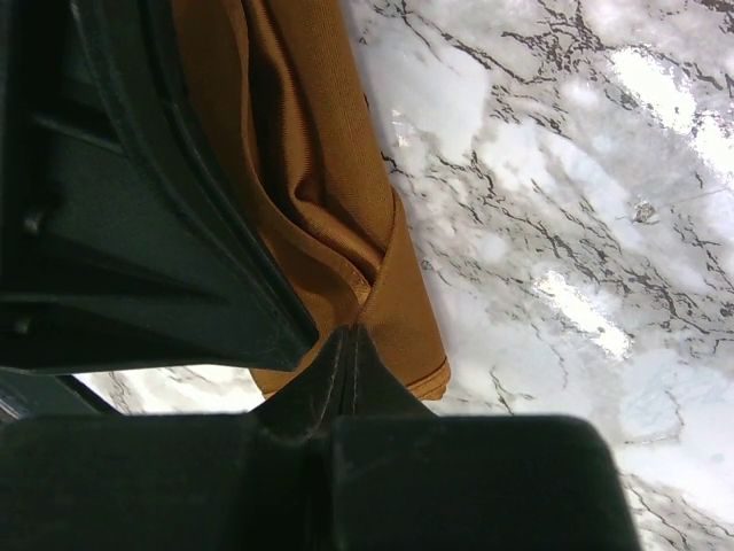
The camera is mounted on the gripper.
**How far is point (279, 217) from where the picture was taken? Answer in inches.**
Around 5.6 inches.

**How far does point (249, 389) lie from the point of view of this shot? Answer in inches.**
Around 8.9 inches.

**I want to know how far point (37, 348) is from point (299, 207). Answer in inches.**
Around 3.1 inches.

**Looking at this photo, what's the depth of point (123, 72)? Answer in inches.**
Around 2.9 inches.

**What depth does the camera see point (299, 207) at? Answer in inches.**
Around 5.6 inches.

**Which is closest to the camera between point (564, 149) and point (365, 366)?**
Point (365, 366).

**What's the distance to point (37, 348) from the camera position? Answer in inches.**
Around 4.3 inches.

